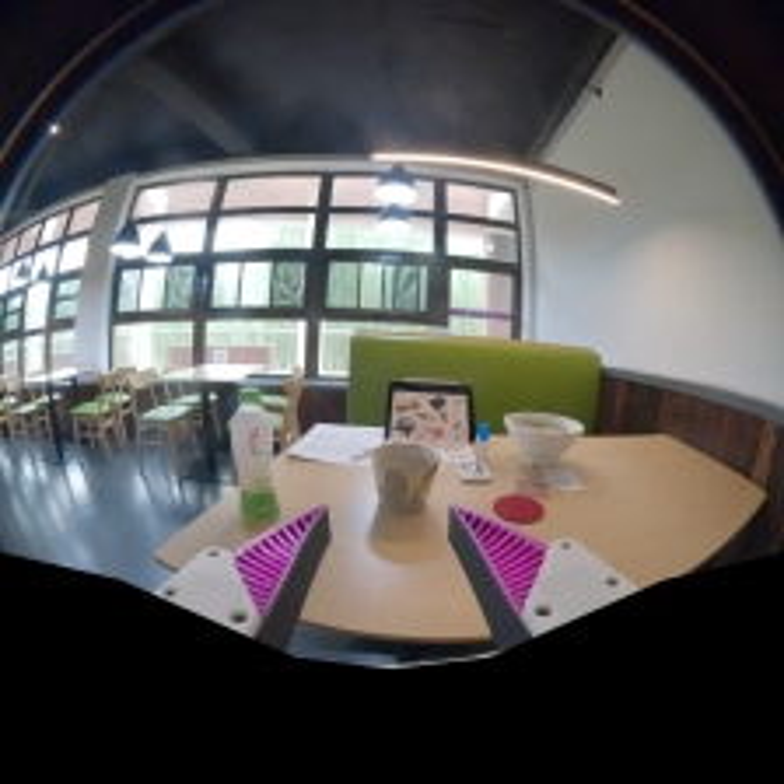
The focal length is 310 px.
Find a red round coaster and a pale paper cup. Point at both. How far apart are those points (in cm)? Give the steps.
Red round coaster: at (519, 509), depth ~ 44.0 cm
Pale paper cup: at (407, 477), depth ~ 42.8 cm
Offset across the image ~ 19.6 cm
Depth offset = 44.0 - 42.8 = 1.2 cm
Distance = sqrt(offset across the image**2 + depth offset**2) = sqrt(19.6**2 + 1.2**2) = 19.6 cm
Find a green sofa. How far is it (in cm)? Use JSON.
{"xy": [491, 372], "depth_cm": 140.6}
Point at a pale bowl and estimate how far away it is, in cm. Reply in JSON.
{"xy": [544, 439], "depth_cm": 57.9}
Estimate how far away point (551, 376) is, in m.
1.403
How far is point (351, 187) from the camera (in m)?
3.036
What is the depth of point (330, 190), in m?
2.987
